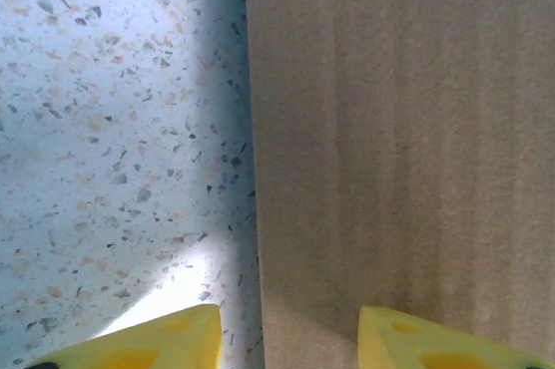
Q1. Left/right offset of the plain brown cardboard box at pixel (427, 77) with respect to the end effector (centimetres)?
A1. Right: 3.3 centimetres

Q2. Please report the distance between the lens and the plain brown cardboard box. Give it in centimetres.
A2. 9.4 centimetres

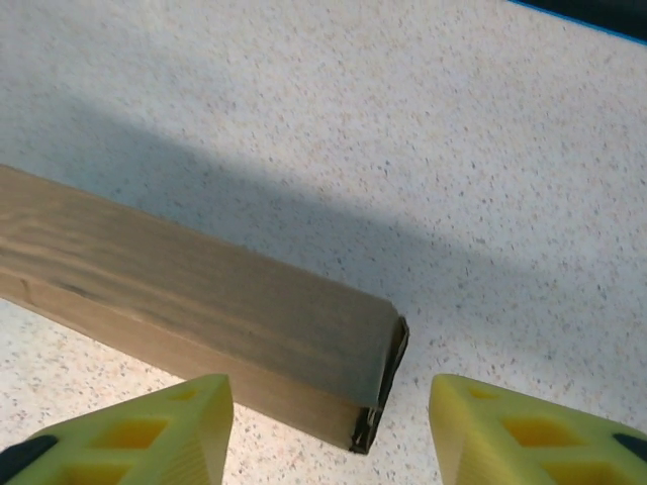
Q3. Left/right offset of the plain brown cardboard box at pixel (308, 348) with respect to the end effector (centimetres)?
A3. Left: 0.7 centimetres

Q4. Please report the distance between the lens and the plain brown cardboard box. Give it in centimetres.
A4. 13.6 centimetres

